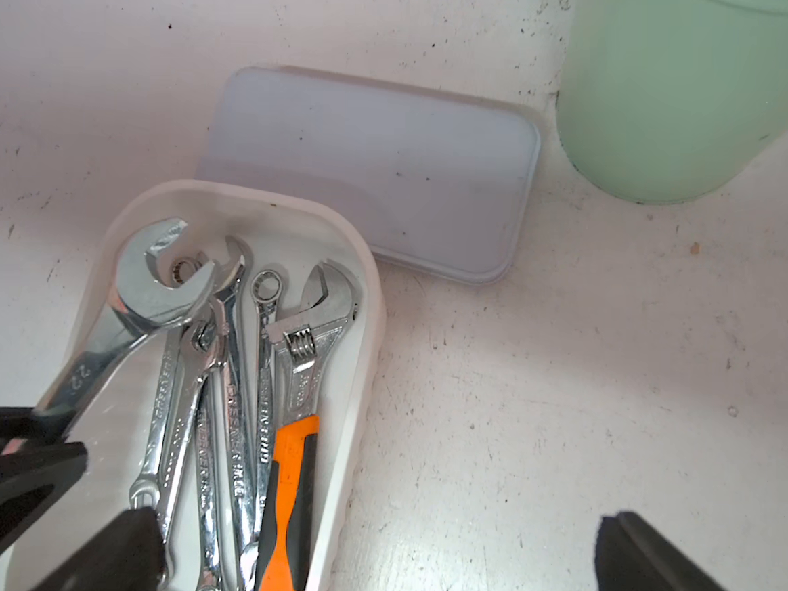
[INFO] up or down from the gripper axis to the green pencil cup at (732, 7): up
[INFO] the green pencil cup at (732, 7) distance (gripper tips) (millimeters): 158
